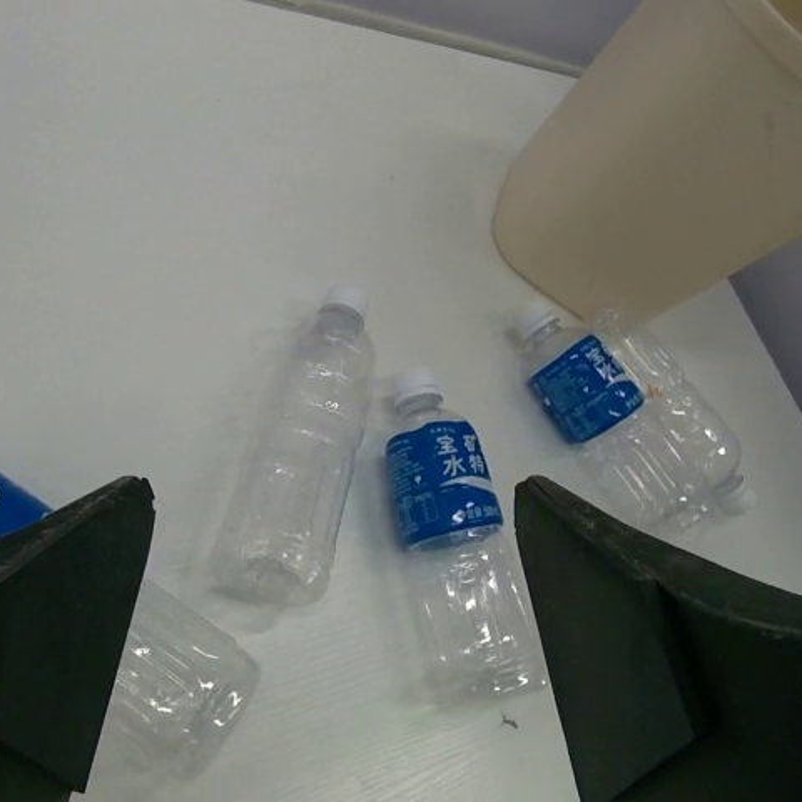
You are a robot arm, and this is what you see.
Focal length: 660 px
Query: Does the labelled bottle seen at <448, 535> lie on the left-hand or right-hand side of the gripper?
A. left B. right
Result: B
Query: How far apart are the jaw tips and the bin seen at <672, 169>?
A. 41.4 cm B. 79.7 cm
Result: A
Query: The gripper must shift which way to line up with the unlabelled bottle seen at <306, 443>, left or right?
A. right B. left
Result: B
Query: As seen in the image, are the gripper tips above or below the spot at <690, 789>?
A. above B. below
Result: A
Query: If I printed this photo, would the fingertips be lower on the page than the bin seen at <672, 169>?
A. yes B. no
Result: A
